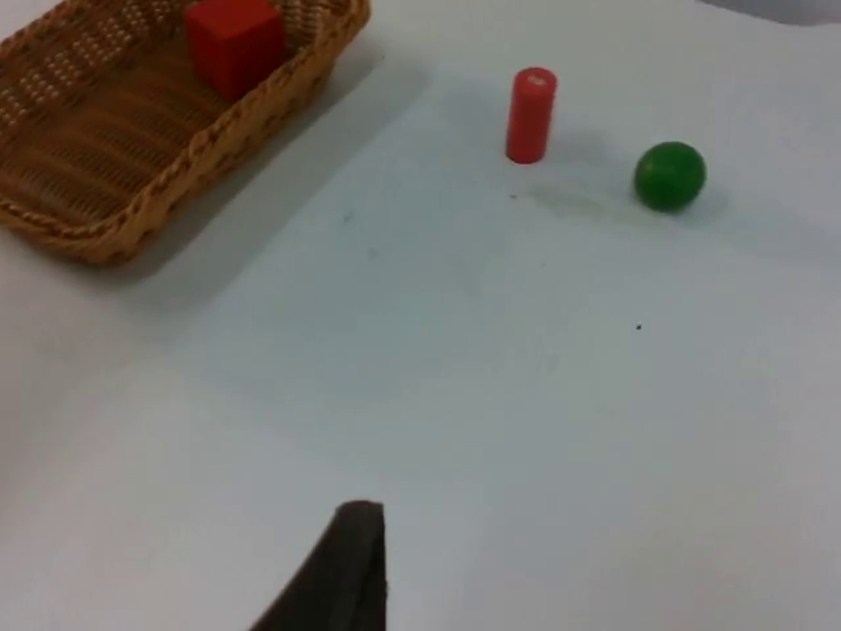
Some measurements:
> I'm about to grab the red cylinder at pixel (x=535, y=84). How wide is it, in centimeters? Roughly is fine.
3
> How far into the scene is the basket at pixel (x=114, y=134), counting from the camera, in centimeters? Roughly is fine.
56
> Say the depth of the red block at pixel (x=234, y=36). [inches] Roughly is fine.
21
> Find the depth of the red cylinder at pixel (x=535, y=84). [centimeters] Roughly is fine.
52
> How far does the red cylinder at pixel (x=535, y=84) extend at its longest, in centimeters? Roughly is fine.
6
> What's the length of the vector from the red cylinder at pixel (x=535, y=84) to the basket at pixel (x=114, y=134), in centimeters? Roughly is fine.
29
